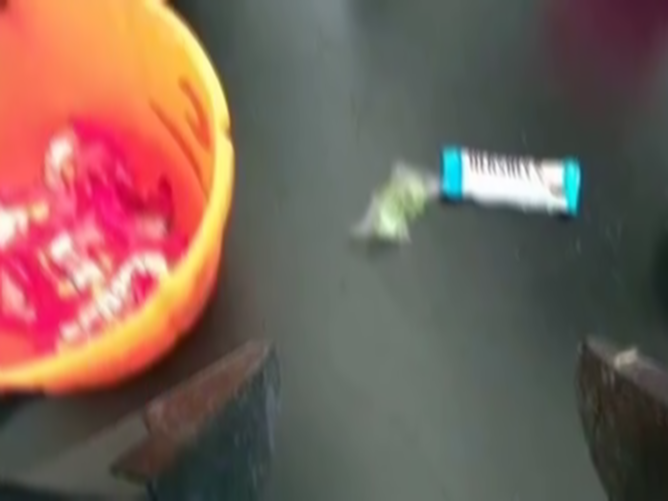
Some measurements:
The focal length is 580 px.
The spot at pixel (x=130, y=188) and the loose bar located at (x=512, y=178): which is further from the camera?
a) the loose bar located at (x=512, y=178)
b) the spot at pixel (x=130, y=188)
a
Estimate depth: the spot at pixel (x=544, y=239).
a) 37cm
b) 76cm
a
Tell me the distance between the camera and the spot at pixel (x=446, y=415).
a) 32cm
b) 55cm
a
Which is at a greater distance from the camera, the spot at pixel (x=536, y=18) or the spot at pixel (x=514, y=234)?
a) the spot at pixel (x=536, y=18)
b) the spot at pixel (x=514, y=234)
a
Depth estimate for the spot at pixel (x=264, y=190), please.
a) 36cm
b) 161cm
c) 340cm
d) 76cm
a
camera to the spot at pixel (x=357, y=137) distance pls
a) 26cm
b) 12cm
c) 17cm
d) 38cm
d
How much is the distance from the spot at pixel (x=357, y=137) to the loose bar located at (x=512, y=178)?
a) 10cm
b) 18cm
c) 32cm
a
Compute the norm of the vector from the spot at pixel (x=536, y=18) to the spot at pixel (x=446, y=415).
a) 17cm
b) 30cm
b
